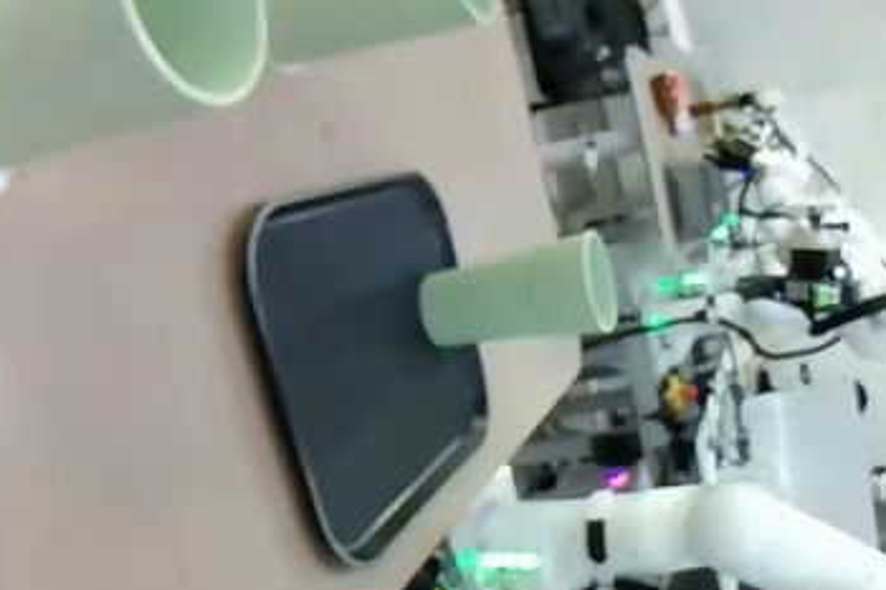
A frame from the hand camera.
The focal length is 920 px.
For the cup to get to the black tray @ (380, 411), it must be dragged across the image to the left.
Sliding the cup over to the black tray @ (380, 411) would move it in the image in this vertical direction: down.
